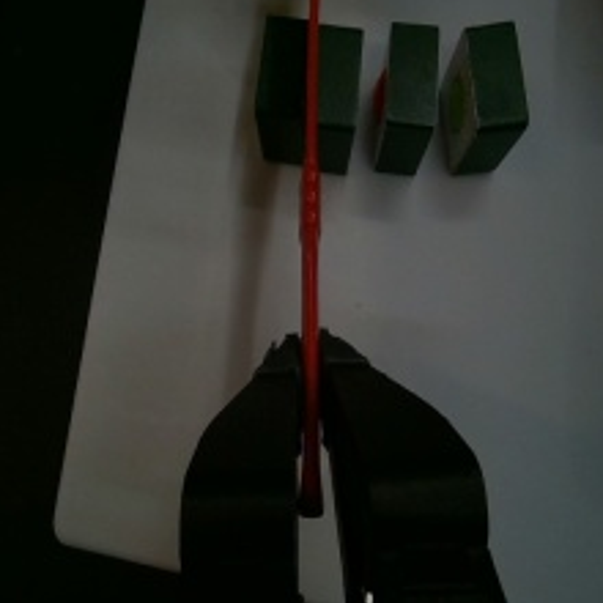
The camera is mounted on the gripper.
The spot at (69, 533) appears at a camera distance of 19.1 centimeters.
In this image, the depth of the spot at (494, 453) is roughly 19.3 centimeters.
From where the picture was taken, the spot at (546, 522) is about 18.9 centimeters away.
